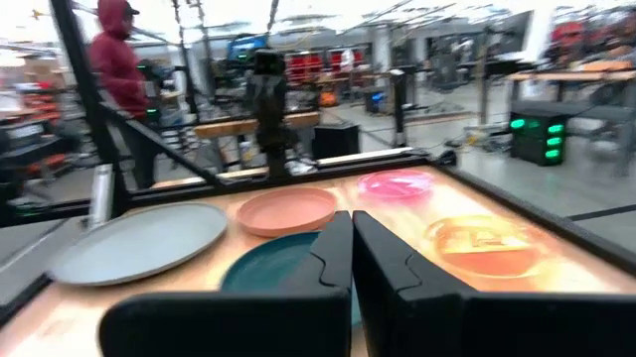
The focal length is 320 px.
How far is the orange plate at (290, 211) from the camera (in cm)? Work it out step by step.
Physical span ≈ 18.0 cm
Edge pixels: (238, 220), (335, 202)
Span in the image = √((335 − 238)² + (220 − 202)²) = 99 px
Depth = focal length × physical span ÷ span in the image = 320 × 18.0 ÷ 99 = 58.2 cm
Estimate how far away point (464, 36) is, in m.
4.942
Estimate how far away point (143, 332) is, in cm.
3.6
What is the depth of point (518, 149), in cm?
318.0
